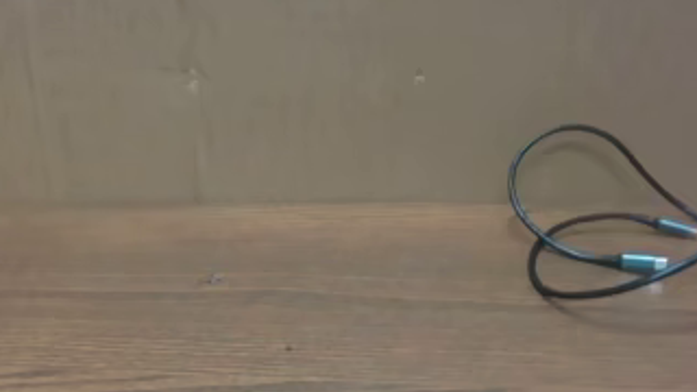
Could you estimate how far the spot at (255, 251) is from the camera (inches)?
Roughly 21.9 in.

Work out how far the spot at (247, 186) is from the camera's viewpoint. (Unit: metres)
That's 0.643 m.

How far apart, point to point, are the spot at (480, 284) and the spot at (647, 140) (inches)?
Approximately 8.3 in.

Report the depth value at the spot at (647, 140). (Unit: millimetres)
612 mm or so.

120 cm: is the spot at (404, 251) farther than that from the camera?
no

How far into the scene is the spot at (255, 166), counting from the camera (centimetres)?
The camera is 63.6 cm from the spot at (255, 166).

